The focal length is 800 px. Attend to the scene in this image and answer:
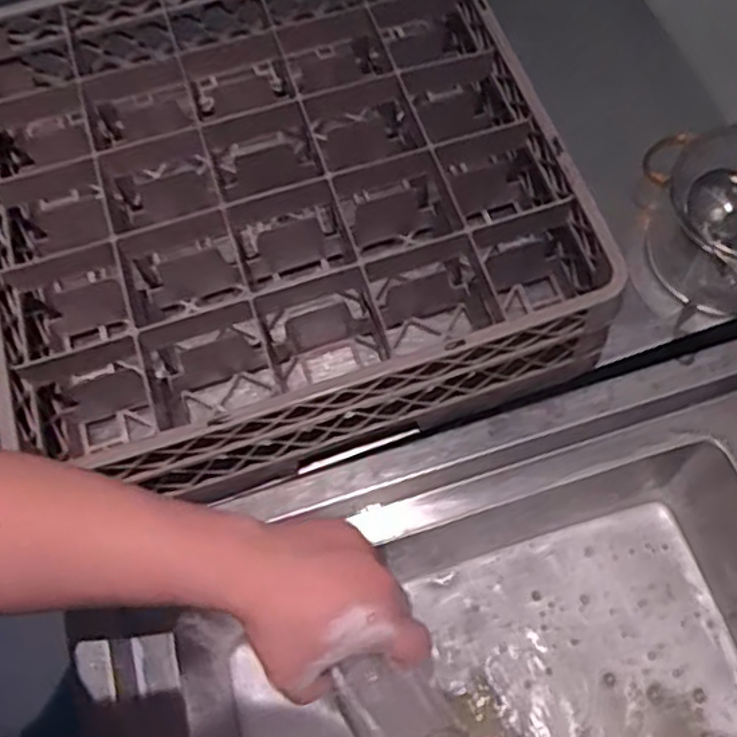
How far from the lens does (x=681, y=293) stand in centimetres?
77.8

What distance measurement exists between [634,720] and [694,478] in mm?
254

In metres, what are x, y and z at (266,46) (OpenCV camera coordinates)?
(-0.104, -0.333, 0.840)

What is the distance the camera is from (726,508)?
76.4cm

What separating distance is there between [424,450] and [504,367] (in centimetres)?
10.5

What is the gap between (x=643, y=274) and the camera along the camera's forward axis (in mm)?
792

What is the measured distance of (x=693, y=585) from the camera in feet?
2.740

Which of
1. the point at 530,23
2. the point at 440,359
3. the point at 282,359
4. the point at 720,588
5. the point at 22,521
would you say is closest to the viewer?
the point at 22,521

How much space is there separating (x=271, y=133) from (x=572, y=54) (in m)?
0.625

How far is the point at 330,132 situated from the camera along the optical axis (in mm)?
838

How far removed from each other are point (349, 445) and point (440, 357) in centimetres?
15.3

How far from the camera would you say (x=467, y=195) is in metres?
0.820

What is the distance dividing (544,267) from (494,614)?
1.222ft

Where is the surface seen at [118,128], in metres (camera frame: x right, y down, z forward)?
(-0.272, -0.264, 0.904)

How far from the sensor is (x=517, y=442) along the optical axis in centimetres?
70.6

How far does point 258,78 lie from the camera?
0.892m

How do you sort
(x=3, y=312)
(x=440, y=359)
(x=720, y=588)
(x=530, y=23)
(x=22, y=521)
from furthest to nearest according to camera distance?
(x=530, y=23), (x=720, y=588), (x=3, y=312), (x=440, y=359), (x=22, y=521)

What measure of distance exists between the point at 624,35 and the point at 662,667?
0.886 m

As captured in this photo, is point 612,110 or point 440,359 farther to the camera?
point 612,110

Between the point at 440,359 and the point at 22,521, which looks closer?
the point at 22,521

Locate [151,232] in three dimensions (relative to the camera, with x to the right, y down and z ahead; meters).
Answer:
(-0.190, -0.119, 0.723)

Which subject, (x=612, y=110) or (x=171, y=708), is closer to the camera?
(x=171, y=708)

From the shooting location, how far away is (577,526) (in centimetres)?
86.6
